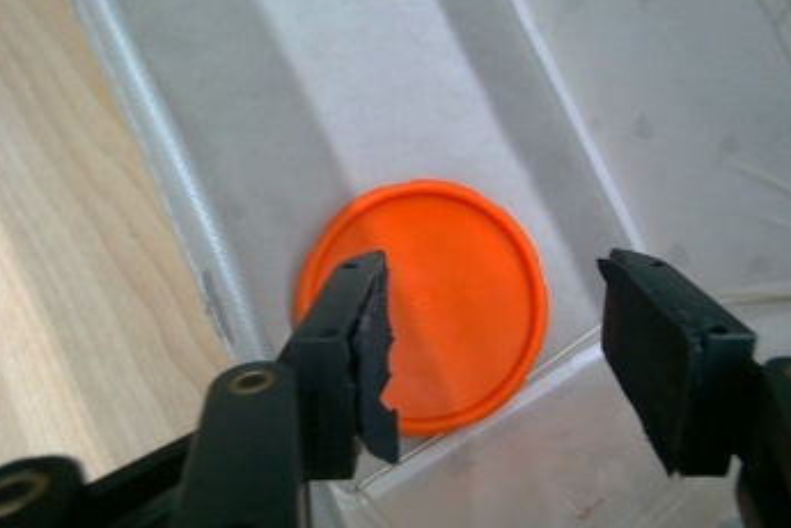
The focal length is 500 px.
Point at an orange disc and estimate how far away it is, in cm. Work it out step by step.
Pixel: (468, 294)
Edge pixels: (349, 207), (516, 389)
Apparent span = √((516 - 349)² + (389 - 207)²) = 247 px
Actual span ≈ 15.5 cm
Depth = focal length · actual span / apparent span = 500 · 15.5 / 247 = 31.4 cm
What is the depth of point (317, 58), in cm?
32.7
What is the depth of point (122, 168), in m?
0.278
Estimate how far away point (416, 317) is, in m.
0.313
